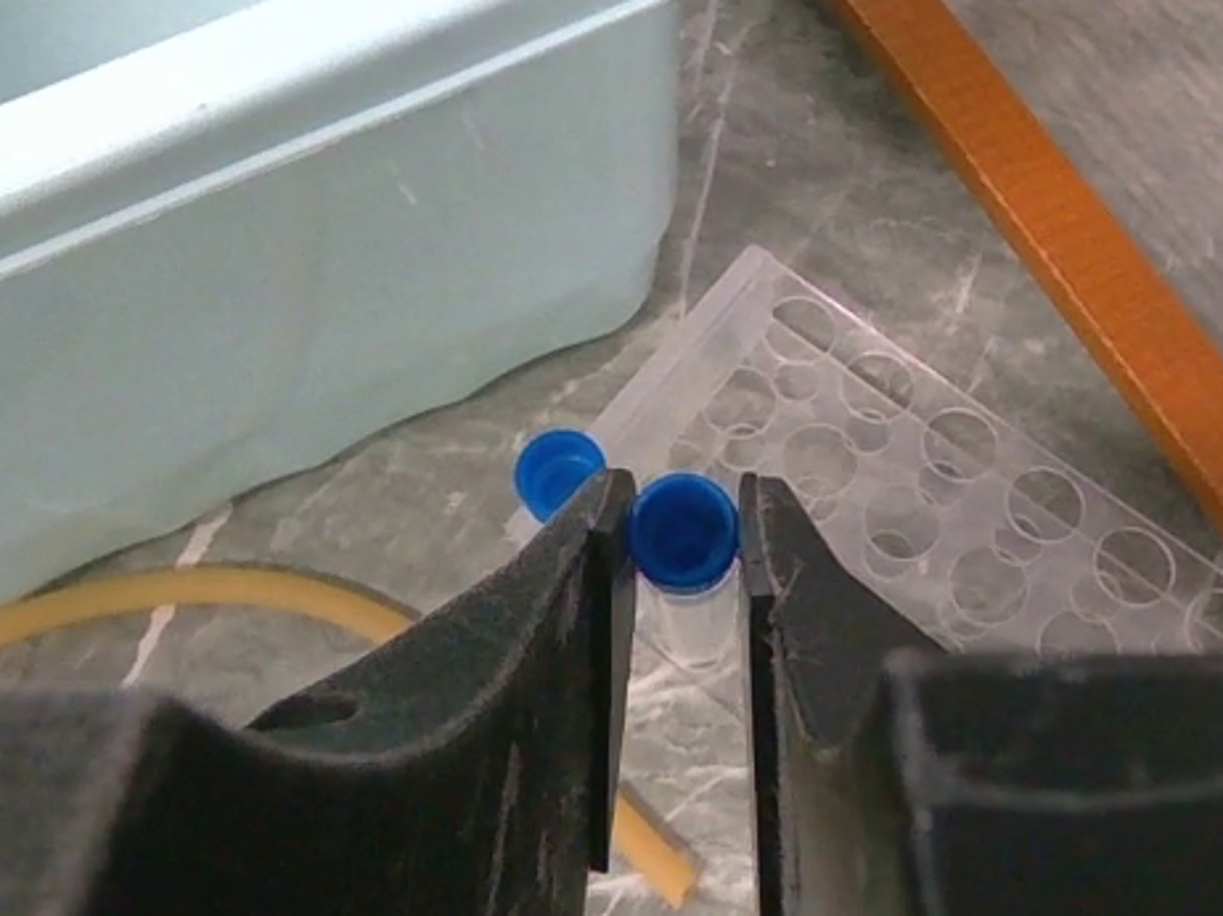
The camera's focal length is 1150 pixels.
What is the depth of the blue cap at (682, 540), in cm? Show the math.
True size: about 1.4 cm
Endpoints: (682, 472), (682, 594)
Apparent size = 594 - 472 = 122 px
Distance = focal length * true size / apparent size = 1150 * 1.4 / 122 = 13.2 cm
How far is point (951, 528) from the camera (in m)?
0.242
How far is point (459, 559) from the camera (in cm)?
24.2
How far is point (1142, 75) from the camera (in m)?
0.284
